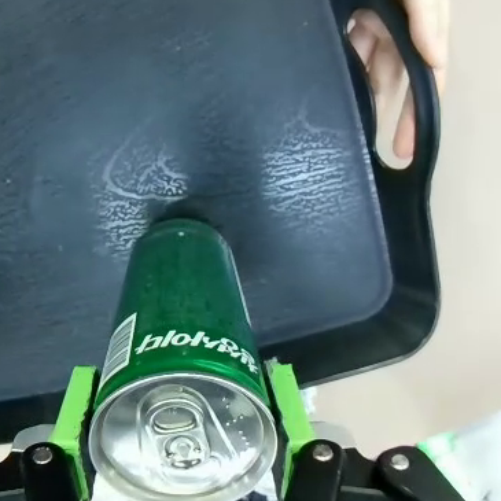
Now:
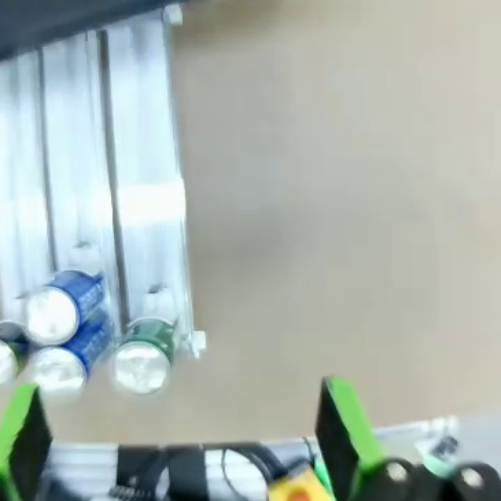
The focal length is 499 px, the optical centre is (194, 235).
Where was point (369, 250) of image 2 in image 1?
[467, 260]
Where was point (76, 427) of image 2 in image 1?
hidden
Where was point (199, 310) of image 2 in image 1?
hidden
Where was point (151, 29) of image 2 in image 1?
hidden
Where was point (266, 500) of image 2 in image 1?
hidden
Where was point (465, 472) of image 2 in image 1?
on the gripper
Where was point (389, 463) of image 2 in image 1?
on the gripper
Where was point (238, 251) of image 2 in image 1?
hidden
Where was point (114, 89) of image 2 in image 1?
hidden
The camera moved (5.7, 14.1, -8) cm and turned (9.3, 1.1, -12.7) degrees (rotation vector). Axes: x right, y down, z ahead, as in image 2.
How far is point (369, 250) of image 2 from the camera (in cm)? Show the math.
Match in image 1: (467, 260)
Lens distortion: too large to triangulate
Depth ≈ 52.9 cm
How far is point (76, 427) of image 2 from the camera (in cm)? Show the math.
Match in image 1: hidden, so can't triangulate
Depth ≈ 57.2 cm
